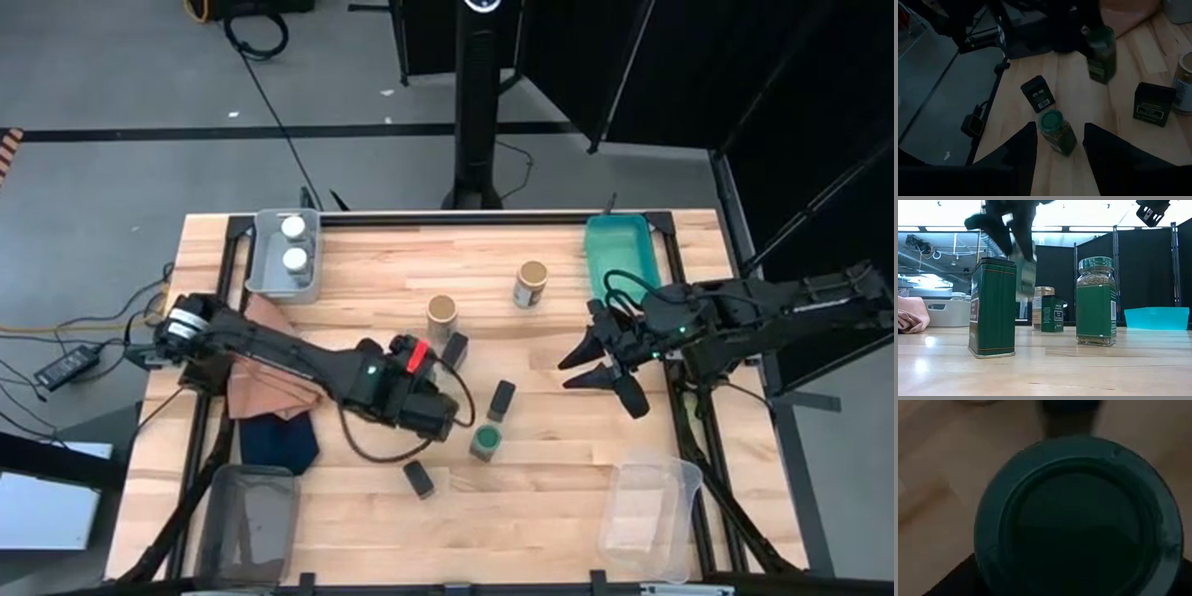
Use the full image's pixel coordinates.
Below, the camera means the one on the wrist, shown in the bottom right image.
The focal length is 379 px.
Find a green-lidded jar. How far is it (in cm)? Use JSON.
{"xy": [1077, 539], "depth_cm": 8.0}
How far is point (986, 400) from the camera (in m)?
0.268
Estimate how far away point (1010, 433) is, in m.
0.270
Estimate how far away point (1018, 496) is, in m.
0.082
